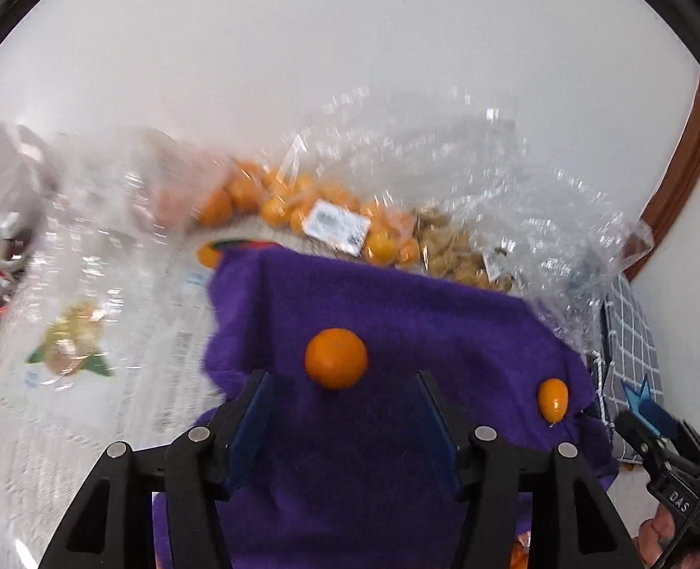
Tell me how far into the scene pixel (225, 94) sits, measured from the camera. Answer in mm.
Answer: about 274 mm
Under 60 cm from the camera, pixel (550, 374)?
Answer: yes
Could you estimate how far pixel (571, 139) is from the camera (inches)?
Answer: about 12.4 in
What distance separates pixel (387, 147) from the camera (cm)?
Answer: about 29.1 cm
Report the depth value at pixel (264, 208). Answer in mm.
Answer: about 285 mm
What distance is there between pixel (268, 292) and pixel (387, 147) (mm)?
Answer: about 199 mm
